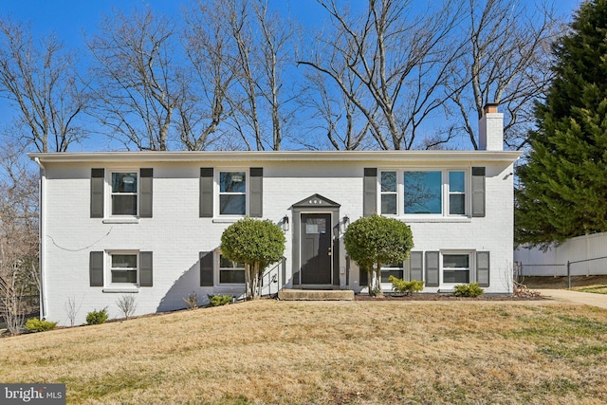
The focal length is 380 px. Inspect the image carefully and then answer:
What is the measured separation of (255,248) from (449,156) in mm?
6051

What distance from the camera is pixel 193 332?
7.64 meters

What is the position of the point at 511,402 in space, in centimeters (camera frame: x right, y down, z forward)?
(240, 231, 433)

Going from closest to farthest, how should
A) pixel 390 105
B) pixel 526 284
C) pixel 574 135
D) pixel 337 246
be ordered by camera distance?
pixel 337 246 < pixel 574 135 < pixel 526 284 < pixel 390 105

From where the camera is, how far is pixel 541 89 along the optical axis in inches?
749

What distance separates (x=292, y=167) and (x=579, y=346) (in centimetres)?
773

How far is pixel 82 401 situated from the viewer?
15.2 feet

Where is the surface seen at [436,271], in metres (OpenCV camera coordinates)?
(3.85, 2.00, 10.84)

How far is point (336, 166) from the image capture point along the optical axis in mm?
11078

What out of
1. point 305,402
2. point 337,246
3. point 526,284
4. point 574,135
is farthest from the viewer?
point 526,284

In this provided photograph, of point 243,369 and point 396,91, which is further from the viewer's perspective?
point 396,91

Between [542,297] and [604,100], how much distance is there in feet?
27.3

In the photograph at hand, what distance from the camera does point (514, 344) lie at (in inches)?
247

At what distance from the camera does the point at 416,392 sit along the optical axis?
184 inches

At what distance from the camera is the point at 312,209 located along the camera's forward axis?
1098 centimetres

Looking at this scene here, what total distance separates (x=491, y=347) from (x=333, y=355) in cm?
261

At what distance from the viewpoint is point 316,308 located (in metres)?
8.87

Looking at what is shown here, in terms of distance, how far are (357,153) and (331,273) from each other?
357cm

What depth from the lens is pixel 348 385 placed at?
4898 millimetres

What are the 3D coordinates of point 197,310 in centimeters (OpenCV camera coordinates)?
(-279, 285, 991)

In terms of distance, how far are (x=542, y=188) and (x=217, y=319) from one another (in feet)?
44.3

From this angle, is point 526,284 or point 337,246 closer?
point 337,246
